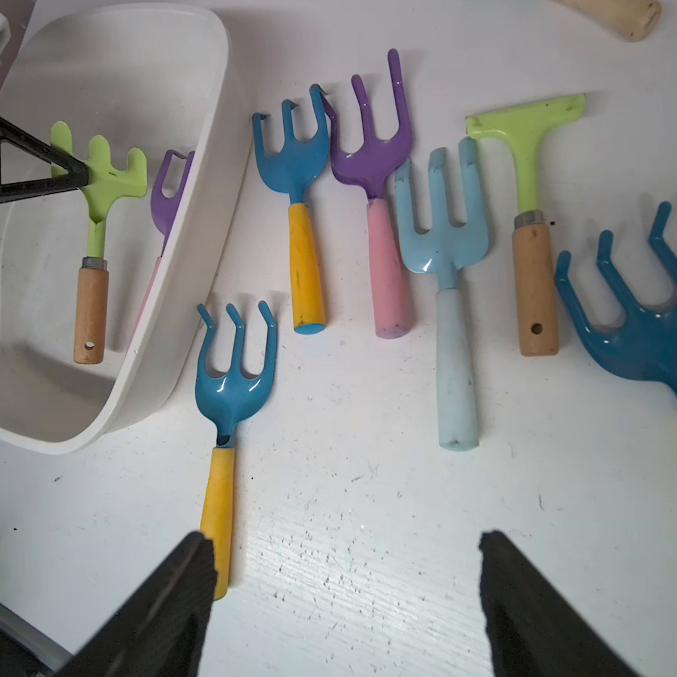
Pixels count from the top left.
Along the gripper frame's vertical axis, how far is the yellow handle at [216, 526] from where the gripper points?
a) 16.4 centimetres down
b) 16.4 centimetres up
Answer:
a
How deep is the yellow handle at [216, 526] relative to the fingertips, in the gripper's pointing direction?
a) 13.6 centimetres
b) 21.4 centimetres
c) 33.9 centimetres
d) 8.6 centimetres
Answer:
a
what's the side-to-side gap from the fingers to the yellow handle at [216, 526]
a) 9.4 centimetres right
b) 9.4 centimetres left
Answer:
b
